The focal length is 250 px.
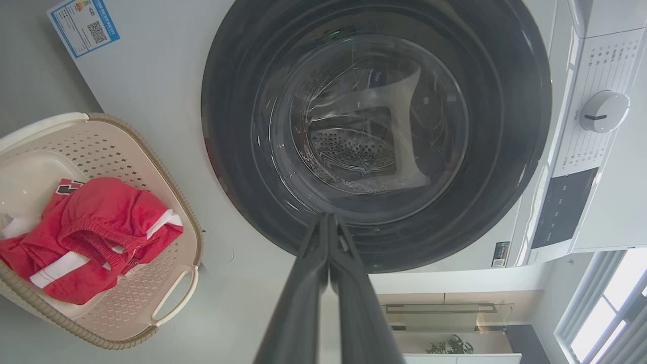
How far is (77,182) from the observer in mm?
346

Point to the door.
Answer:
[237, 167]

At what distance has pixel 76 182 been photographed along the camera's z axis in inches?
13.59

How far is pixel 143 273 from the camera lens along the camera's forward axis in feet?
1.197
